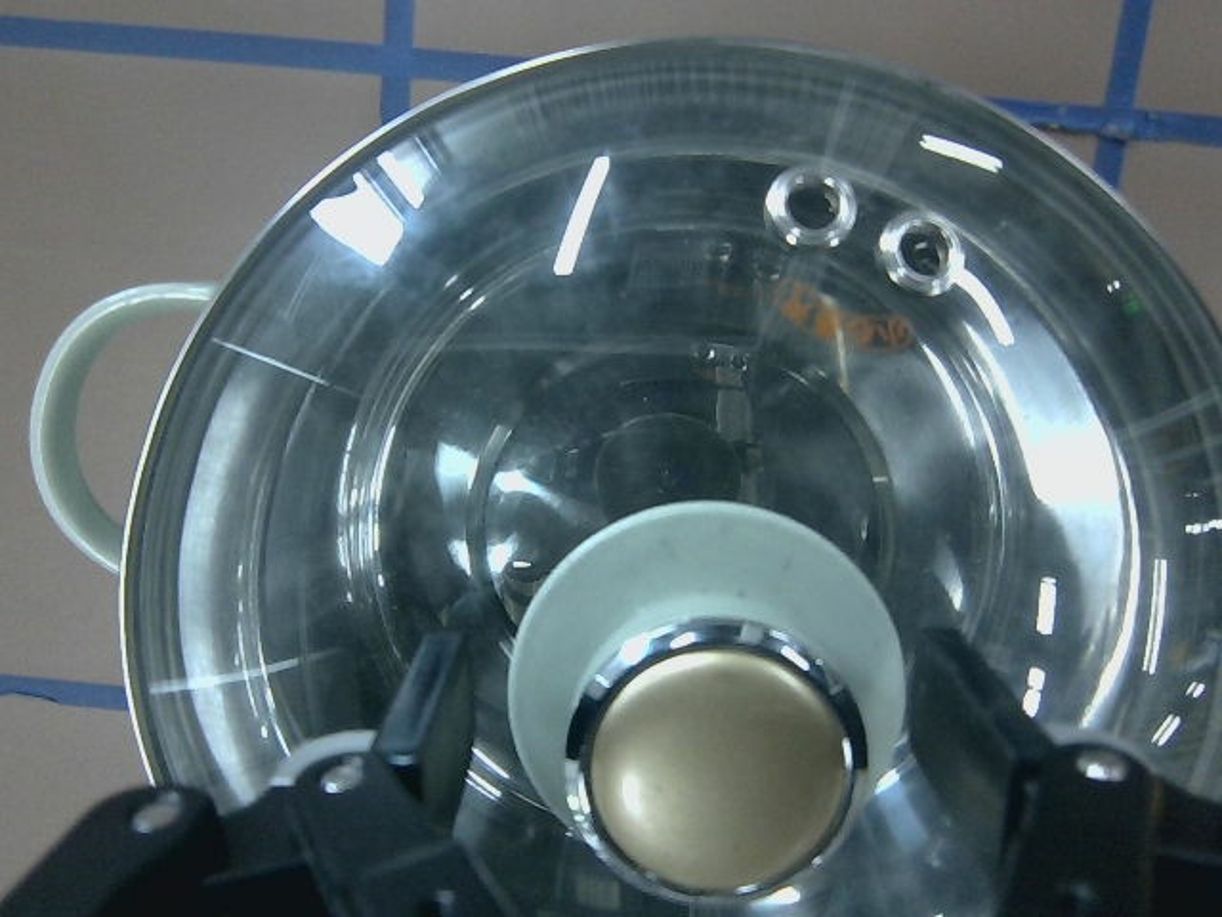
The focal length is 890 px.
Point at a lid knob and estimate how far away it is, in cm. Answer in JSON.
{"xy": [715, 767], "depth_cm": 13.0}
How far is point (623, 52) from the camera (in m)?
0.17
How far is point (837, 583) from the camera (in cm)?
15.0
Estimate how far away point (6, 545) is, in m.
0.33
